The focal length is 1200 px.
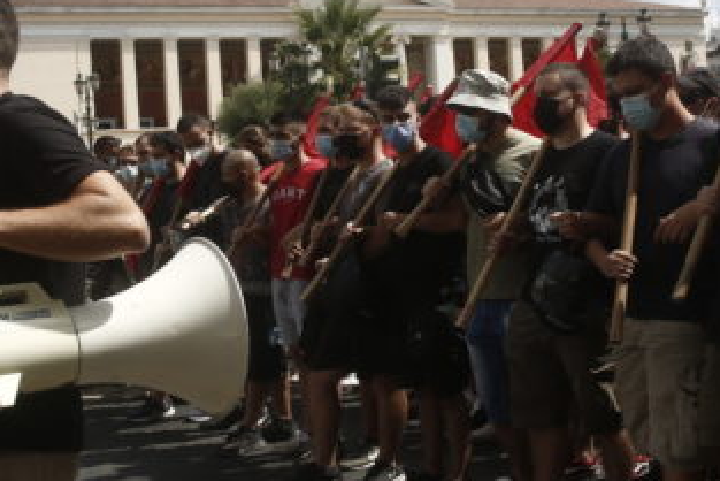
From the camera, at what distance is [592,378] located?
16.2 ft

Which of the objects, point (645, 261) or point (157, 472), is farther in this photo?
point (157, 472)

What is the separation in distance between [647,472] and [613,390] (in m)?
1.26

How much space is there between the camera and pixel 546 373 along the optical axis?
5079mm

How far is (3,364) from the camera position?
93.3 inches

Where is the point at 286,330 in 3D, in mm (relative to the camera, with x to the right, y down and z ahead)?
(-465, 568, 7622)

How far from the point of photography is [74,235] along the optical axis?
2.54 metres

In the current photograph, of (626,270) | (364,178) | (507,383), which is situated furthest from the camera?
(364,178)

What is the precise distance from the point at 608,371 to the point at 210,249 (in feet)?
8.41

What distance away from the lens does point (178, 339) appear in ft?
8.66

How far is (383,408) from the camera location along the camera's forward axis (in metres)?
6.37

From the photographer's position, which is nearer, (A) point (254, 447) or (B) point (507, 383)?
(B) point (507, 383)

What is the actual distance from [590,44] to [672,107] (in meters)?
3.22

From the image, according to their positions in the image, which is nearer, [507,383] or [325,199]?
[507,383]

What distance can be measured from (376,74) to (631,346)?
52597mm

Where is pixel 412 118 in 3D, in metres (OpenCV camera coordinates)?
(0.28, -0.65, 6.35)

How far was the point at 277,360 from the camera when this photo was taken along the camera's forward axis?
301 inches

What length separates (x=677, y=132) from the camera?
457 centimetres

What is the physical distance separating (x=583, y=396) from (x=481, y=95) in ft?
4.90

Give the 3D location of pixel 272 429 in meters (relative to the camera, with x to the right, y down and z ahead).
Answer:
(-0.56, 1.22, 7.79)

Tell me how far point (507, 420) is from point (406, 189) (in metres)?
1.33

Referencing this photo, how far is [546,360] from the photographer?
5.08m

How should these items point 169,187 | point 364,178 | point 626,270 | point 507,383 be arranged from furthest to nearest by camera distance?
point 169,187, point 364,178, point 507,383, point 626,270
